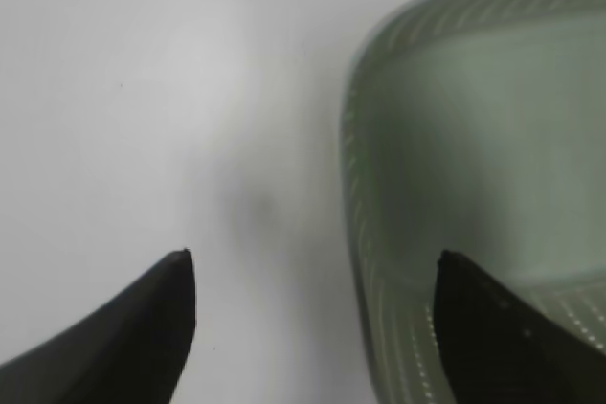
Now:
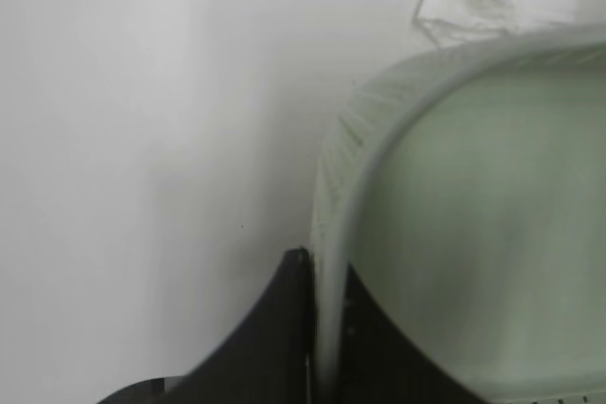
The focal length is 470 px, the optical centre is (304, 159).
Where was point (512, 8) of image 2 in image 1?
out of view
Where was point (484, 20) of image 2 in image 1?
out of view
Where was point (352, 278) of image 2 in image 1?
on the gripper
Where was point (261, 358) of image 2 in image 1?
on the gripper
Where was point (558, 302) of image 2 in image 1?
out of view
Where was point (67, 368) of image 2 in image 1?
out of view
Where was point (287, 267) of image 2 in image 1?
on the gripper
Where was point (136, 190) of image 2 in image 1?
out of view
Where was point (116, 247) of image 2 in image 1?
out of view
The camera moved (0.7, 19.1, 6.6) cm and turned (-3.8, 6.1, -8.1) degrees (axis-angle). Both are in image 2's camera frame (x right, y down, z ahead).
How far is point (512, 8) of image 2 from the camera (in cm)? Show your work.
In image 1: out of view, so can't triangulate
Estimated depth ≈ 19.5 cm
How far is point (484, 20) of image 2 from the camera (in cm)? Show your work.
In image 1: out of view, so can't triangulate
Estimated depth ≈ 19.6 cm
